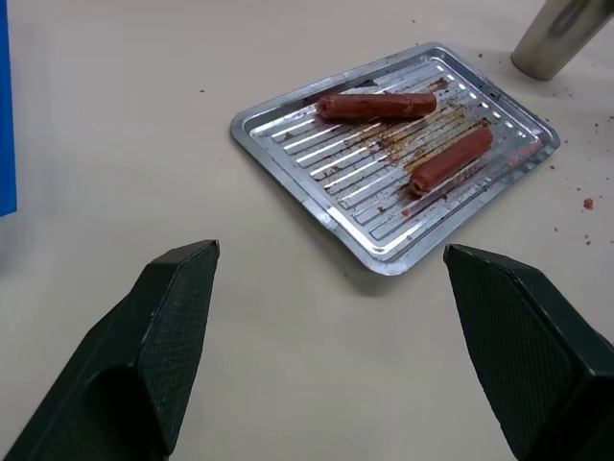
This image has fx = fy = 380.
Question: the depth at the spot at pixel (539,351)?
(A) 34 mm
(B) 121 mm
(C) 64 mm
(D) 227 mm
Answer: (C)

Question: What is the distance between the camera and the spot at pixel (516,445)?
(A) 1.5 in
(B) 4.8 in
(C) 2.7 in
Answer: (C)

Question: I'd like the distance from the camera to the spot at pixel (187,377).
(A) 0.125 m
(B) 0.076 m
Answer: (B)

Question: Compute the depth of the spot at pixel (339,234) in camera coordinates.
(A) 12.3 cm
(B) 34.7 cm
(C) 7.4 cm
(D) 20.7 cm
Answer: (D)

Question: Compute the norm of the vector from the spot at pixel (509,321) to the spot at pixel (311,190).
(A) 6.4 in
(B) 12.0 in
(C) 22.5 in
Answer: (A)

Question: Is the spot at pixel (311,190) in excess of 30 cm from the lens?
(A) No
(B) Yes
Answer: (A)

